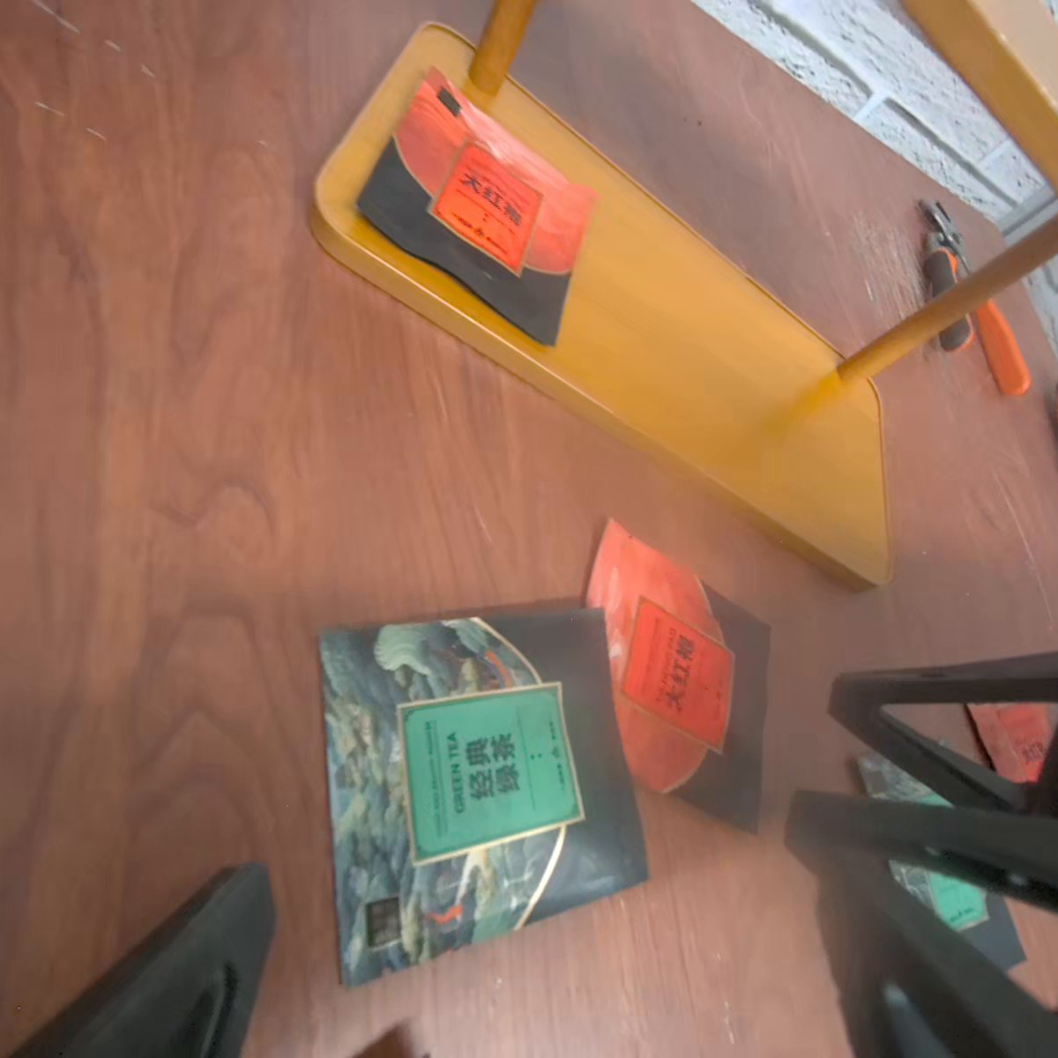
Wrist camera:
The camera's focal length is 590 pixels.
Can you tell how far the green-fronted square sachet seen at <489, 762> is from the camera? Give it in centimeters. 16.9 centimeters
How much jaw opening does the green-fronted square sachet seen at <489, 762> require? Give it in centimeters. 5.0 centimeters
